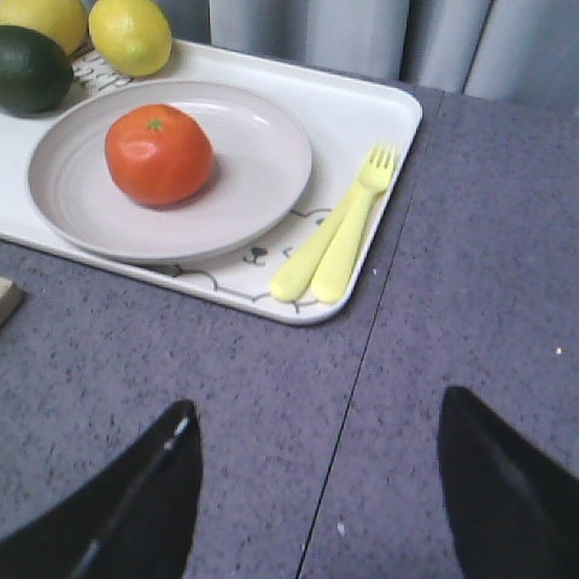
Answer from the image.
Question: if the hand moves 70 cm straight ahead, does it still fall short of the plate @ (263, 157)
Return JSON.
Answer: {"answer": false}

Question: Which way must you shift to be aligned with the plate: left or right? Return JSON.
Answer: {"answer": "left"}

